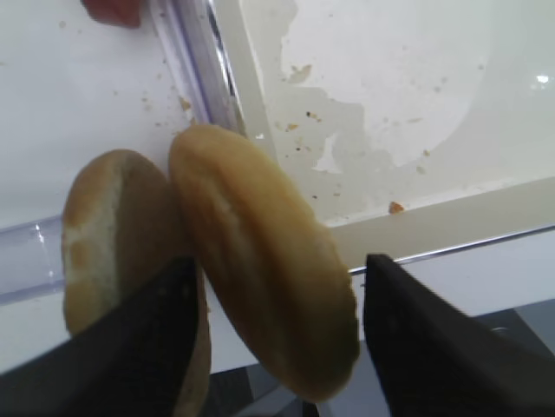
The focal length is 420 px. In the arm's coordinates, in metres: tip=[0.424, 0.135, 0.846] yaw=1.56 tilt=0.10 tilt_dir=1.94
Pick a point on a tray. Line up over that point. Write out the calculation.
Tray: at (451, 213)
Where the gripper would land: (282, 286)
Gap right in the image ≈ 0.081 m
Gap up in the image ≈ -0.006 m, after correcting for the viewing angle (in raw pixels, the point is above the landing spot)
Image right, in the arm's axes = (cos(yaw), sin(yaw)) = (cos(1.56), sin(1.56)) = (0.011, 1.000)
Image up, in the arm's axes = (-sin(yaw), cos(yaw)) = (-1.000, 0.011)
Move = gap right × image right + gap up × image up = 0.081 × (0.011, 1.000) + (-0.006) × (-1.000, 0.011) = (0.007, 0.081) m
New position = tip + move = (0.424, 0.135) + (0.007, 0.081) = (0.431, 0.216) m
Length of the move = √(0.007² + 0.081²) = 0.081 m
Lined up to begin with (within 0.02 m)? 0.081 ≥ 0.02, so no
